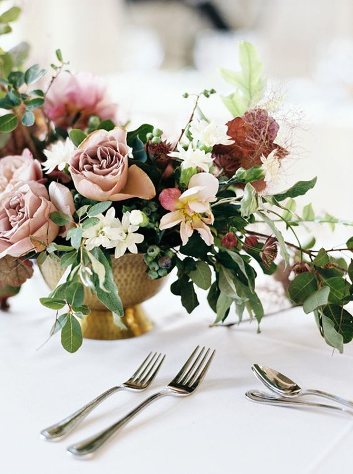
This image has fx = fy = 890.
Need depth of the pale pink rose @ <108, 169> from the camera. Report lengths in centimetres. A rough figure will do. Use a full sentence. Measured from the camera, the pale pink rose @ <108, 169> is 98 cm away.
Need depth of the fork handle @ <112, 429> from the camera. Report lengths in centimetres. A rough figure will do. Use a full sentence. Measured from the camera, the fork handle @ <112, 429> is 89 cm away.
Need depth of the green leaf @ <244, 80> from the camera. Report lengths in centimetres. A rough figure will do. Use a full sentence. Measured from the camera, the green leaf @ <244, 80> is 108 cm away.
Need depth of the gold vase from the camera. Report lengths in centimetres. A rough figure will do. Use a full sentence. Measured from the camera, the gold vase is 110 cm away.
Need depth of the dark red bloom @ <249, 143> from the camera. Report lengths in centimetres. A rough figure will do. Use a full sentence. Measured from the camera, the dark red bloom @ <249, 143> is 101 cm away.
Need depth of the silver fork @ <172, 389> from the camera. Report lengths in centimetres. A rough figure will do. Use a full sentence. Measured from the camera, the silver fork @ <172, 389> is 98 cm away.
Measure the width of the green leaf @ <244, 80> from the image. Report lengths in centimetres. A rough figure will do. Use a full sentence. Edge to edge, the green leaf @ <244, 80> spans 5 cm.
